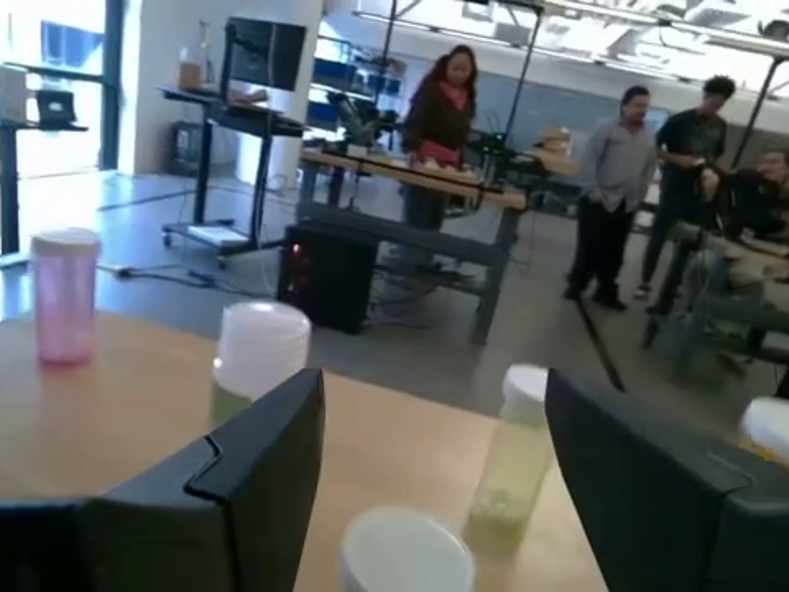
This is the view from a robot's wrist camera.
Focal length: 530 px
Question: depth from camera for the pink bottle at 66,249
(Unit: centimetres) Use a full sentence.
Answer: The distance from the camera to the pink bottle at 66,249 is 22.9 centimetres.

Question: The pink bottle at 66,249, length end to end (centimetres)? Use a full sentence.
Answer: The object referred to as the pink bottle at 66,249 is roughly 6.1 centimetres long.

